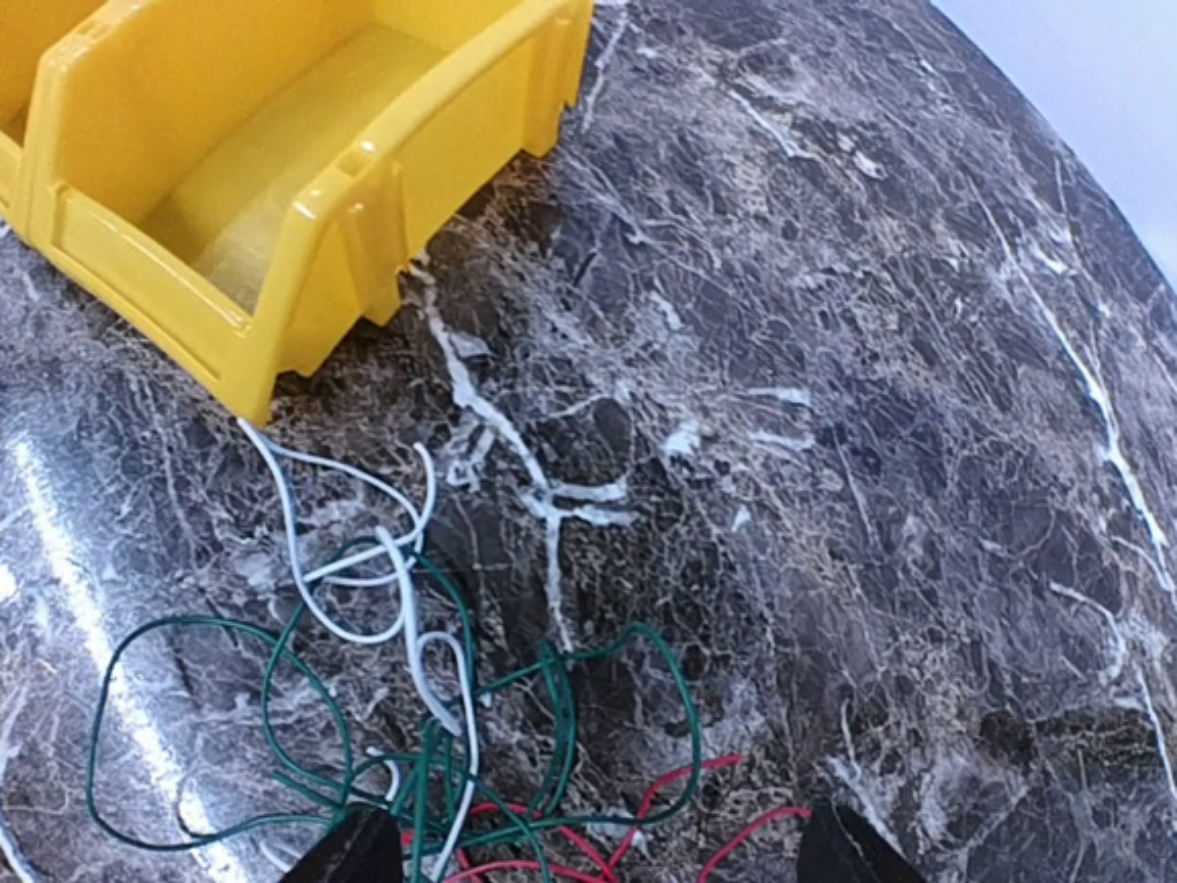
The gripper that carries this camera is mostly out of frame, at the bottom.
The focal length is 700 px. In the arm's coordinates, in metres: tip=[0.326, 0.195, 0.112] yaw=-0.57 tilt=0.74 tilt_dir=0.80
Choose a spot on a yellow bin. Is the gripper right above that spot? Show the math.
Yellow bin: at (233, 164)
Where the gripper would land: (537, 768)
Gap right in the picture ~ -0.121 m
Gap up in the picture ~ 0.202 m
Picture right, in the arm's axes = (cos(yaw), sin(yaw)) = (cos(-0.57), sin(-0.57)) = (0.842, -0.540)
Picture up, in the arm's axes = (-sin(yaw), cos(yaw)) = (0.540, 0.842)
Move = gap right * picture right + gap up * picture up = -0.121 * (0.842, -0.540) + 0.202 * (0.540, 0.842) = (0.007, 0.235) m
Goal = tip + move = (0.326, 0.195) + (0.007, 0.235) = (0.333, 0.430) m
Length of the move = sqrt(0.007**2 + 0.235**2) = 0.235 m
Lined up (within 0.02 m)? 0.235 >= 0.02, so no
